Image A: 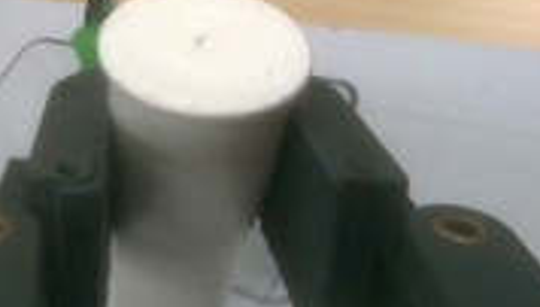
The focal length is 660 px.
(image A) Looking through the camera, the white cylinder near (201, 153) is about 8 cm away.
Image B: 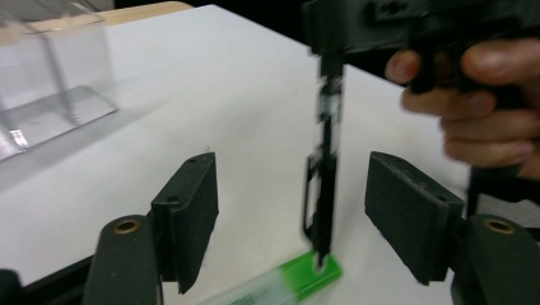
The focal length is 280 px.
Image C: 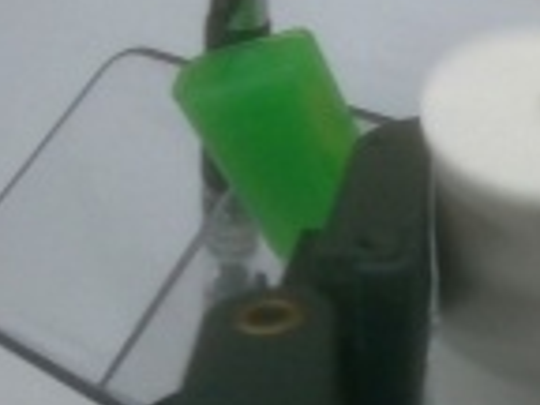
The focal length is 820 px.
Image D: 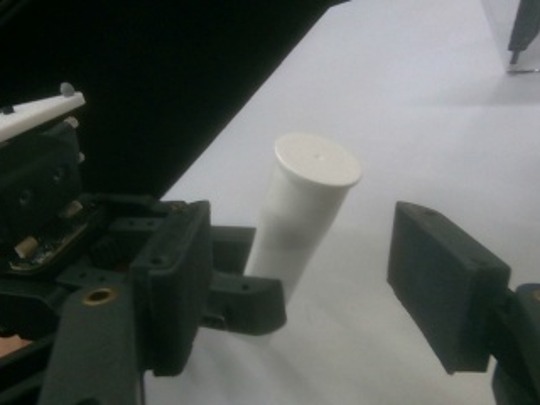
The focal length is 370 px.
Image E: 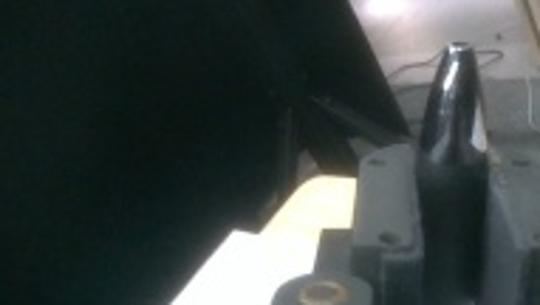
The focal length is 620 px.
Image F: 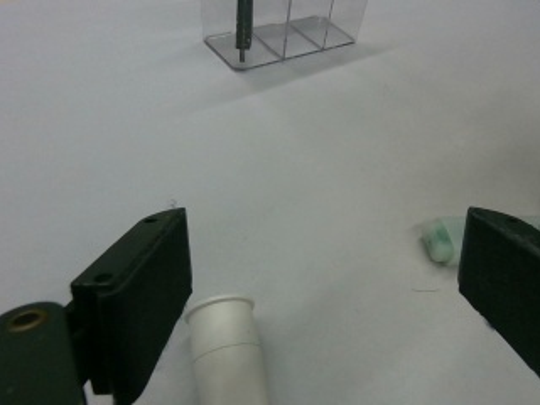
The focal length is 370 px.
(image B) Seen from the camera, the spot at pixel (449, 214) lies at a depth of 7 cm.
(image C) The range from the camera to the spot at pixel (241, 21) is 14 cm.
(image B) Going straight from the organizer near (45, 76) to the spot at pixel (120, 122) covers 7 cm.
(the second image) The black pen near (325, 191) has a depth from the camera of 13 cm.
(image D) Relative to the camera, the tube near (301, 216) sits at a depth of 11 cm.
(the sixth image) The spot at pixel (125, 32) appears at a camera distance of 30 cm.
